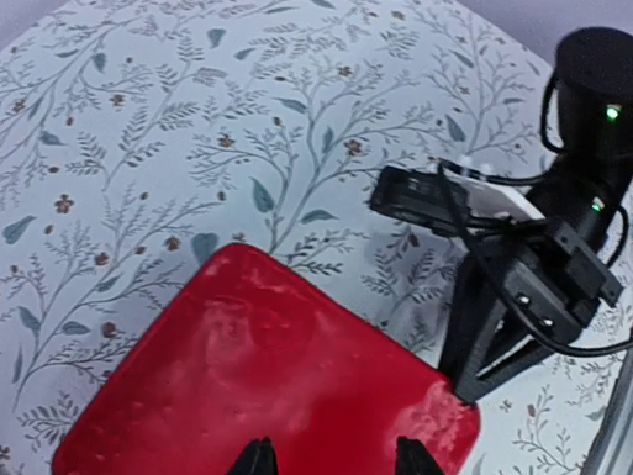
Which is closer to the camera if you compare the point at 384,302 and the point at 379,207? The point at 379,207.
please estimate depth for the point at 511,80 Around 16.6 inches.
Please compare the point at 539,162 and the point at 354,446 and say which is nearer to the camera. The point at 354,446.
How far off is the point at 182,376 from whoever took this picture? Around 7.9 inches.
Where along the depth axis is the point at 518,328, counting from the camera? Around 8.7 inches.
